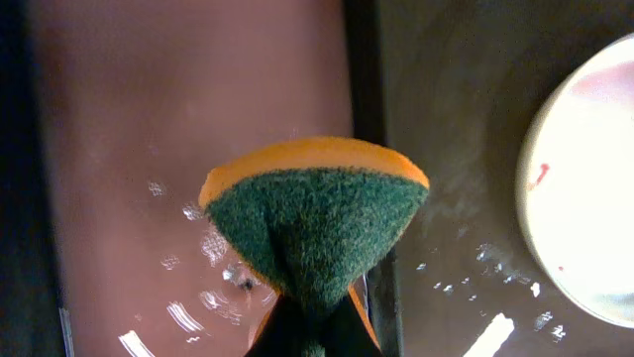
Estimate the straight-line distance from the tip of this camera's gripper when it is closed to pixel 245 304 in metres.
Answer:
0.12

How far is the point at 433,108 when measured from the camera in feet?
0.70

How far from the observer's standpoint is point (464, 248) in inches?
8.60

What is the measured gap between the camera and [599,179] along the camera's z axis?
0.732 ft

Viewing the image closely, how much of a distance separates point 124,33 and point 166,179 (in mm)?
91

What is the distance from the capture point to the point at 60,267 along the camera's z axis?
188 millimetres

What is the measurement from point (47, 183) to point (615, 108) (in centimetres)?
37.0

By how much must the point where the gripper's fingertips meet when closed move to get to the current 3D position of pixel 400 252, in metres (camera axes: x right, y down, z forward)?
(0.055, 0.015, 0.118)

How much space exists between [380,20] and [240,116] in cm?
11.1

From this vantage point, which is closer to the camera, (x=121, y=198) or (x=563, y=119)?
(x=121, y=198)

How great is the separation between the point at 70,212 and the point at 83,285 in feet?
0.14

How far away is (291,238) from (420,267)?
0.17 metres

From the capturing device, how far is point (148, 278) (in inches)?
7.64

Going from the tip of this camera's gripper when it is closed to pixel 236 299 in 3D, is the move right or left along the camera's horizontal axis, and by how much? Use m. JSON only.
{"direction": "left", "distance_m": 0.051}

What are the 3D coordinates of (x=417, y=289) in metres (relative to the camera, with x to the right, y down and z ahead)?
(0.066, 0.074, 0.215)

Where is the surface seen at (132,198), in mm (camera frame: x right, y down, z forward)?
(-112, 12, 192)

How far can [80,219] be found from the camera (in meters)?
0.19

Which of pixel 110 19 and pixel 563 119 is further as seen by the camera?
pixel 563 119

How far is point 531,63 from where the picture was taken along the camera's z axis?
22.2cm

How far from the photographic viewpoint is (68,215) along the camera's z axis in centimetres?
18.9

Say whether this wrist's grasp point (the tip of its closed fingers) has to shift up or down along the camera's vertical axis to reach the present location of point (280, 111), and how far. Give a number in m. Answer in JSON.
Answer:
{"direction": "up", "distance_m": 0.076}

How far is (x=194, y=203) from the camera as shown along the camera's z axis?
0.20 meters

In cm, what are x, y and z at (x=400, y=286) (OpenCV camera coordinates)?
(5.5, 7.1, 21.4)

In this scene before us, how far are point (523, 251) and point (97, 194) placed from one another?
28.1cm
